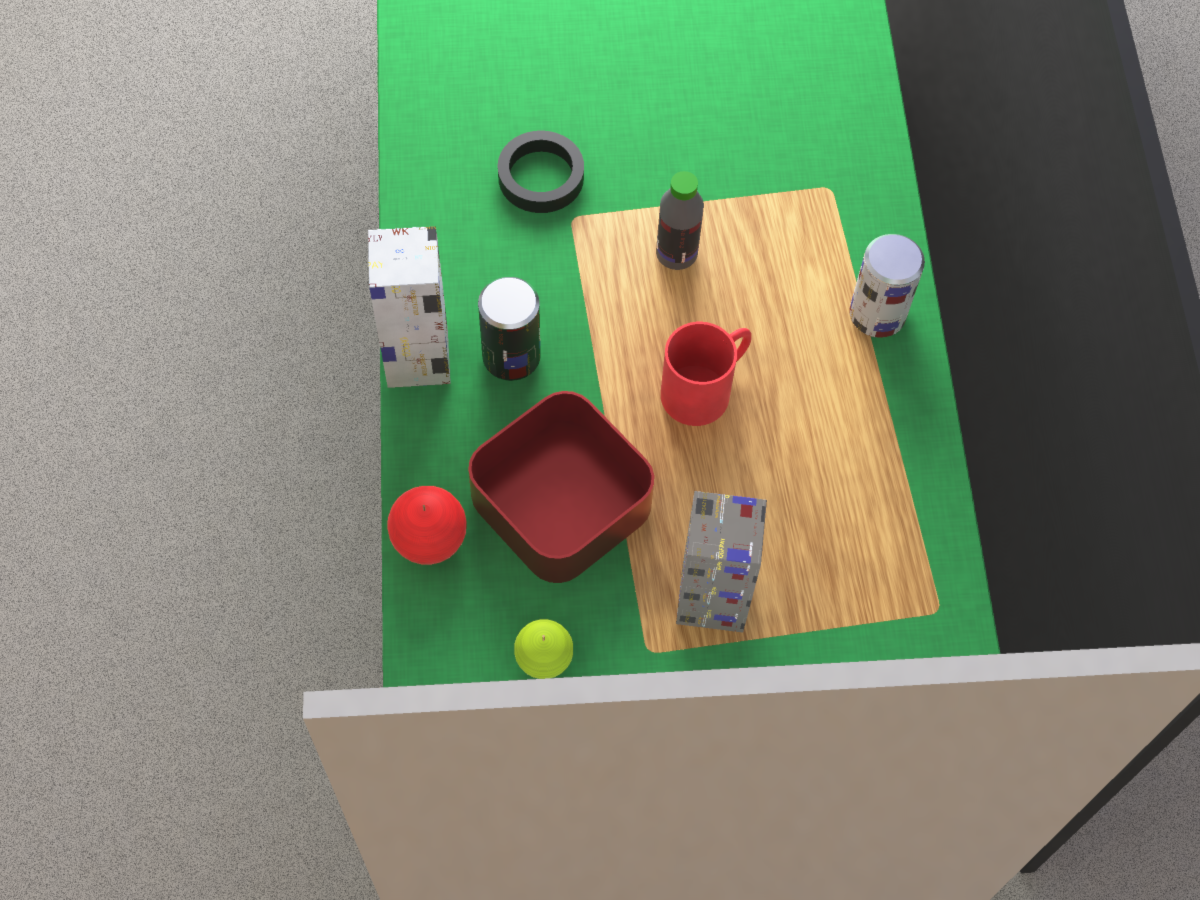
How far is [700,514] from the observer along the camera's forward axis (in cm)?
169.3

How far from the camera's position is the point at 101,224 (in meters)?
3.046

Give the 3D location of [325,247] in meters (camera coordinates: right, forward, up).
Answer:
(-0.478, 3.034, 0.353)

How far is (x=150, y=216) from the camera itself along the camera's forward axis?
305.6 cm

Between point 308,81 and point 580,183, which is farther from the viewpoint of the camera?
point 308,81

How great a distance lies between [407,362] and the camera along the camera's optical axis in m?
1.911

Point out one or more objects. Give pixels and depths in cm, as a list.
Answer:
- bottle (680, 222): 194.9 cm
- can (886, 285): 189.9 cm

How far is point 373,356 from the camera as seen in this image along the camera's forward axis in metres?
2.938

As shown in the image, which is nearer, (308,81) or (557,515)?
(557,515)

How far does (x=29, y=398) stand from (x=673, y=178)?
1.426 meters

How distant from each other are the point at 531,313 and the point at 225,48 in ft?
5.284

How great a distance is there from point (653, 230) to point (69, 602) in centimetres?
122.4

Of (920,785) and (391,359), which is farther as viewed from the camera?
(391,359)

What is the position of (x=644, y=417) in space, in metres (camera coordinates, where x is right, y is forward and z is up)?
(0.050, 1.948, 0.036)

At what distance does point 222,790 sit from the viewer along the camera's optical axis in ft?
8.531

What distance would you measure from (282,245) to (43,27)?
2.221ft

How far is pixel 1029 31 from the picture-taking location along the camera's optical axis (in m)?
2.329

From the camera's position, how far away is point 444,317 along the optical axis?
6.217ft
